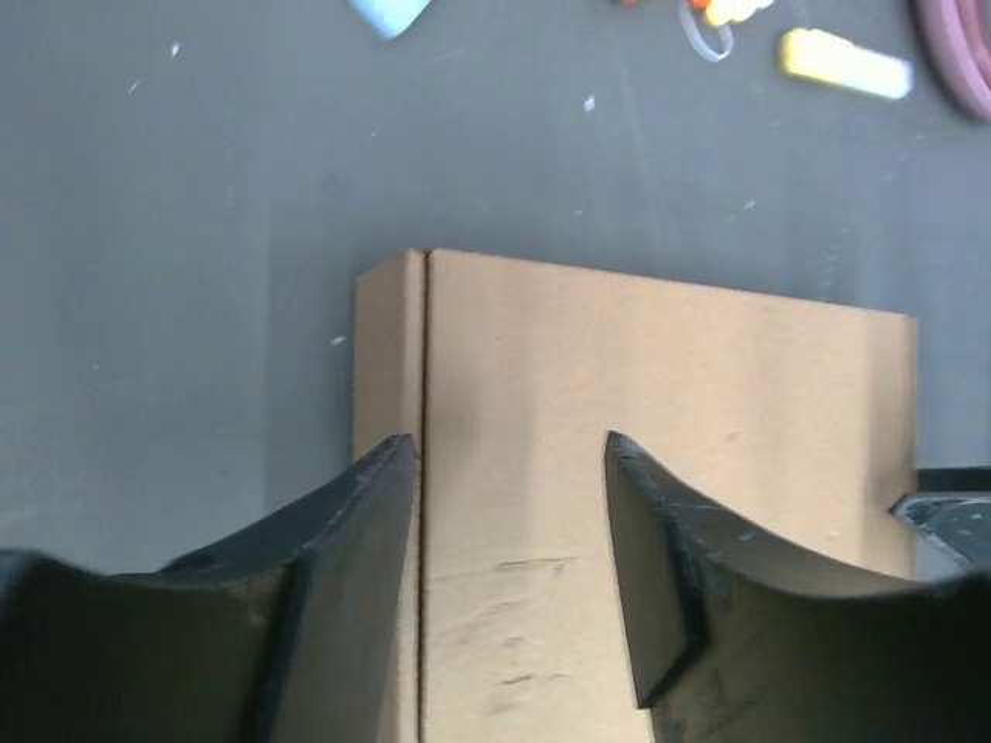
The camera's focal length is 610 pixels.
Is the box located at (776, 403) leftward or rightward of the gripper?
right

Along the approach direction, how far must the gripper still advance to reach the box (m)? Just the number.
0.065

